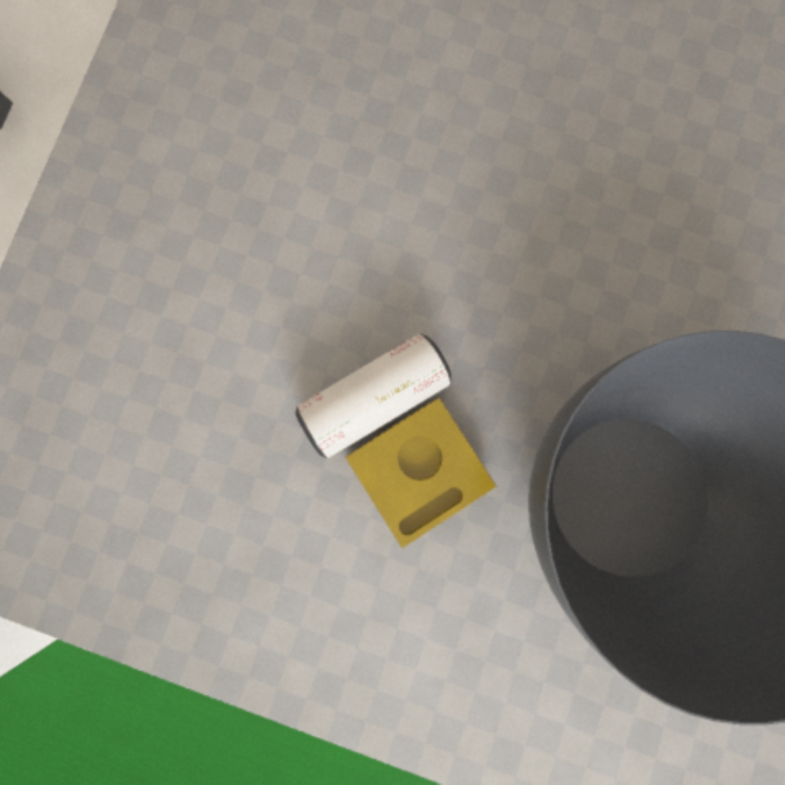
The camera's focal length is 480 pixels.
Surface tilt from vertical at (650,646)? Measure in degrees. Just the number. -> 24
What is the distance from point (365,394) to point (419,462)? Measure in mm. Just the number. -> 80
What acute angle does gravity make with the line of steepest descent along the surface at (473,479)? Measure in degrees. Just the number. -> 90
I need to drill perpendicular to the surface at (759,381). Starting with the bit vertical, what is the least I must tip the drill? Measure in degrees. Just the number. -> 73
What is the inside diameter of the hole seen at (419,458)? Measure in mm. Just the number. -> 39
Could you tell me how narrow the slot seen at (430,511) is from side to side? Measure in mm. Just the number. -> 15
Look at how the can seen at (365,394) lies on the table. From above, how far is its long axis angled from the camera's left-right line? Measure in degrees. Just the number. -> 31
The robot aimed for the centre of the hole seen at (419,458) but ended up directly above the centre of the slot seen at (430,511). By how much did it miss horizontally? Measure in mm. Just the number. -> 46
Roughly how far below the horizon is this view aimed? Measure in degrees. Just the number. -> 84
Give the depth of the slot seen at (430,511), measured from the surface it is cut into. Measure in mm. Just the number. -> 9
